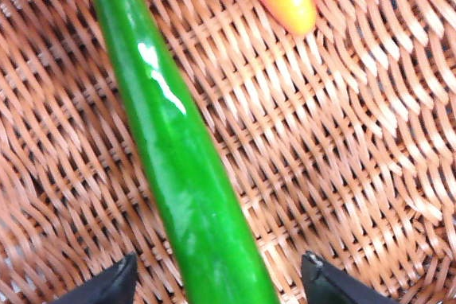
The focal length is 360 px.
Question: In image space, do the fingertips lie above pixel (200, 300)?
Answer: Yes.

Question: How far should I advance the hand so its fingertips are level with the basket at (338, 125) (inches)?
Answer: Looks like 1.7 in.

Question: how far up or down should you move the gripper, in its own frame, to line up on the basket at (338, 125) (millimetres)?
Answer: You'd move 44 mm up.

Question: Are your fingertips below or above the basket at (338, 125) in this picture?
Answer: In the picture, the fingertips are below the basket at (338, 125).

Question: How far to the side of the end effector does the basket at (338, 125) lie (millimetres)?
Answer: Something like 51 mm to the right.

